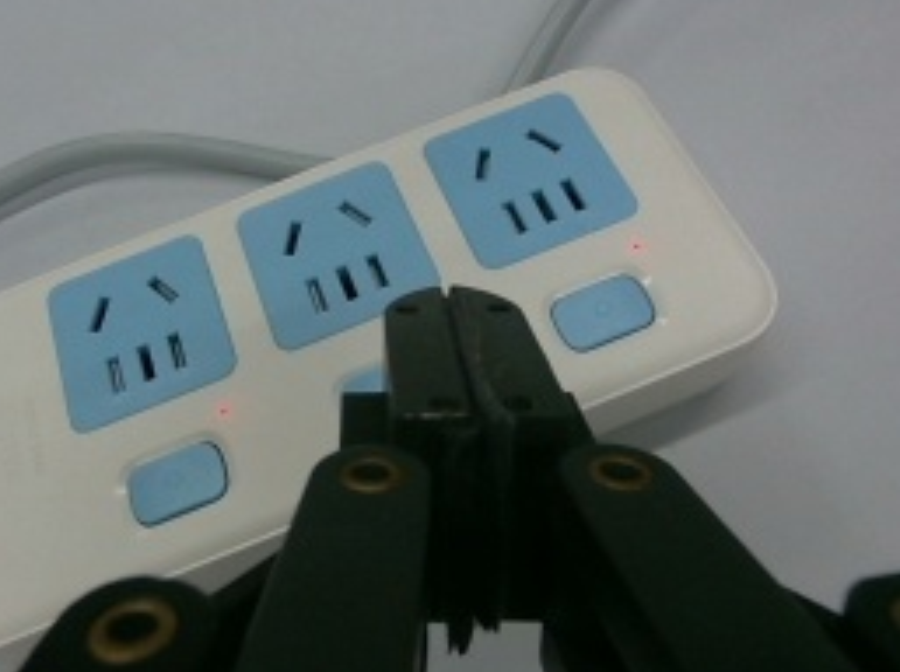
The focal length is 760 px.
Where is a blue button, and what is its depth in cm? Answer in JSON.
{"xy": [604, 309], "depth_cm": 14.2}
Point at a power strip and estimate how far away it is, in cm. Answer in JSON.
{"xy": [124, 390], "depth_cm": 14.6}
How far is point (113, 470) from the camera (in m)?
0.14
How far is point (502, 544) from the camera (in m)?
0.08
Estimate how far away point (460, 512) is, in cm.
7.9
